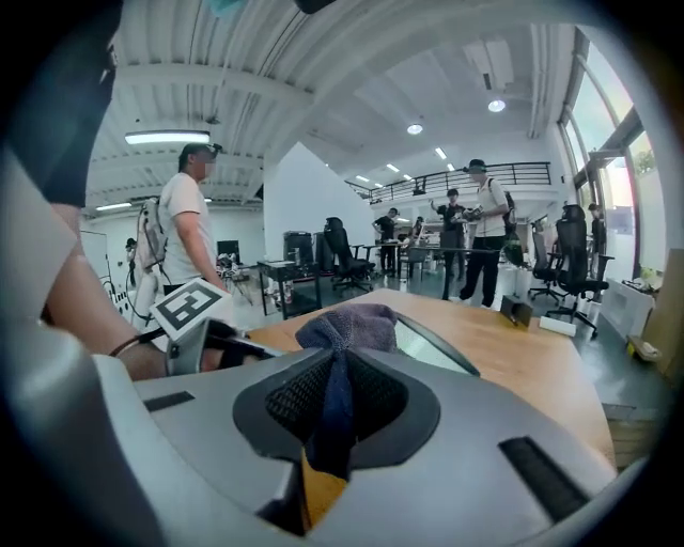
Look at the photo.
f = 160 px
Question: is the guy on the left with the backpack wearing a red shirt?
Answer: no, his shirt is white.

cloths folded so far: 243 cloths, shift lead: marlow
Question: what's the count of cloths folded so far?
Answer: 243 cloths

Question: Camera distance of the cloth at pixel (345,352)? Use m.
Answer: 0.10 m.

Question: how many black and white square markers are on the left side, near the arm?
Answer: one

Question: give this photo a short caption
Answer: gripper holding a cloth in a busy workspace

